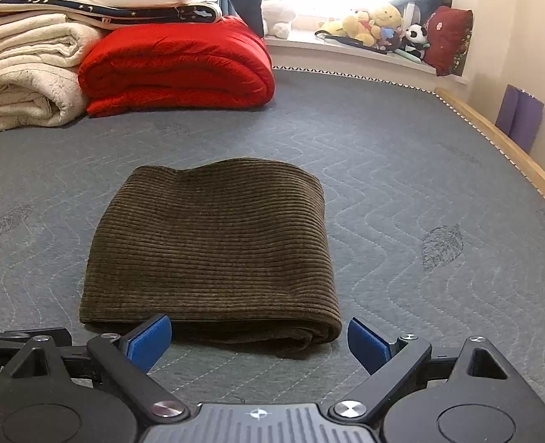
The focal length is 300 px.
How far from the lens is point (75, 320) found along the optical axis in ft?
1.04

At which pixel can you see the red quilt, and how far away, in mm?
(179,67), 741 mm

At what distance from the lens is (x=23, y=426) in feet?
0.12

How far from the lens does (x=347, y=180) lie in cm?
60.4

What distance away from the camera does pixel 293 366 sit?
307mm

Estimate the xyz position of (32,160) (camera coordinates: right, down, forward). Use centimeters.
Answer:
(-62.1, -17.4, 62.4)

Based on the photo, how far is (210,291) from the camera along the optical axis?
312 mm

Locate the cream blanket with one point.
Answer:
(22, 71)

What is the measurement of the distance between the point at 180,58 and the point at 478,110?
1.44 m

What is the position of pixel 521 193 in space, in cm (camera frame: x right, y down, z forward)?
(69.7, -9.6, 66.3)

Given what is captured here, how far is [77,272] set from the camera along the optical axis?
1.240 feet

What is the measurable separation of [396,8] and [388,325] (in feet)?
5.69

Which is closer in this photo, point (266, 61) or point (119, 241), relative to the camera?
point (119, 241)

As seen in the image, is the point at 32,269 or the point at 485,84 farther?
the point at 485,84

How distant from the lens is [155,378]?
280mm

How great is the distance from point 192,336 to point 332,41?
1429 mm

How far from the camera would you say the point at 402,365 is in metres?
0.07

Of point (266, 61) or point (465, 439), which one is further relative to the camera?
point (266, 61)

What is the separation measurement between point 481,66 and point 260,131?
1.31m
